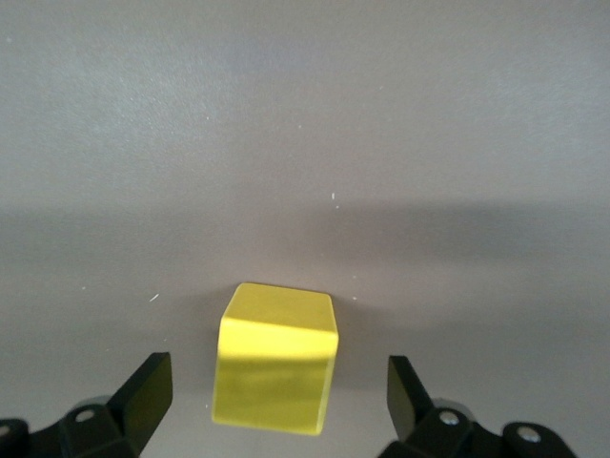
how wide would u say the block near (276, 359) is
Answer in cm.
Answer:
5.1
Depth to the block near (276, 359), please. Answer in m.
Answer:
0.156
